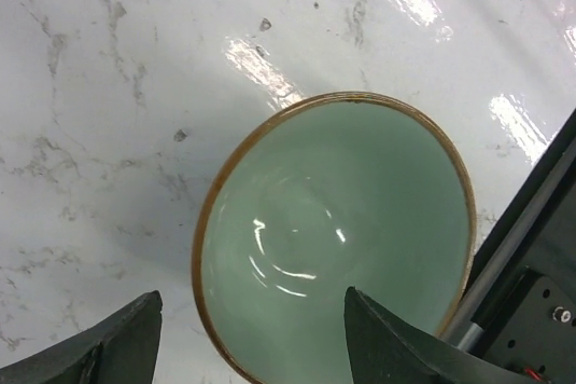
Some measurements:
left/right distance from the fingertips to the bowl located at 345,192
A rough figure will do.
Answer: right by 0.04 m
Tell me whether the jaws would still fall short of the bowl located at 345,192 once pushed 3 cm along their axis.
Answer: yes
